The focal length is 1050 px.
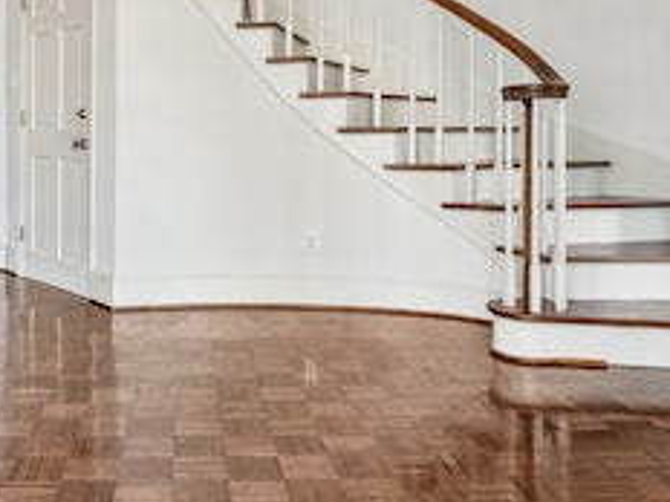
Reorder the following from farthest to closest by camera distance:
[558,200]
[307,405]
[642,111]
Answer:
[642,111]
[558,200]
[307,405]

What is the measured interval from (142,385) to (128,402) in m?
0.25

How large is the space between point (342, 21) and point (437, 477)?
3.27 metres

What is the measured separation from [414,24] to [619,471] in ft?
10.3

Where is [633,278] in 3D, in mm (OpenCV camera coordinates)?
(1225, 96, 4641)

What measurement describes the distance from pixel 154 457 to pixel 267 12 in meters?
3.59

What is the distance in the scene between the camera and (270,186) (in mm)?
5396

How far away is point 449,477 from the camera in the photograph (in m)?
2.93

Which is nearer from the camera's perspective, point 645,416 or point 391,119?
point 645,416

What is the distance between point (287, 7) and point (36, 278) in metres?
2.23

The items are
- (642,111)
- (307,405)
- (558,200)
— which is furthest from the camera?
(642,111)

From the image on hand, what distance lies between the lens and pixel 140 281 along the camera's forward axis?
531cm

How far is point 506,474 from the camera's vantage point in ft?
9.76

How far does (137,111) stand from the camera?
5221 mm

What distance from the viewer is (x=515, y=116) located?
5.25m

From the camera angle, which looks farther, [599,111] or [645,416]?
[599,111]

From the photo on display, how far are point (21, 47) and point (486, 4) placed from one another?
2765 millimetres

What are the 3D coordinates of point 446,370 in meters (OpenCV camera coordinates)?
(0.41, 0.44, 4.18)

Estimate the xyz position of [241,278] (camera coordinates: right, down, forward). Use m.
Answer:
(-0.50, 0.14, 5.44)

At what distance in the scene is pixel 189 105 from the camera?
5282 mm

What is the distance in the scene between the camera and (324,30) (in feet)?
19.6

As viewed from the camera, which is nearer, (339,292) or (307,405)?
(307,405)

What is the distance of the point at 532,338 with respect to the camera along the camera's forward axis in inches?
171
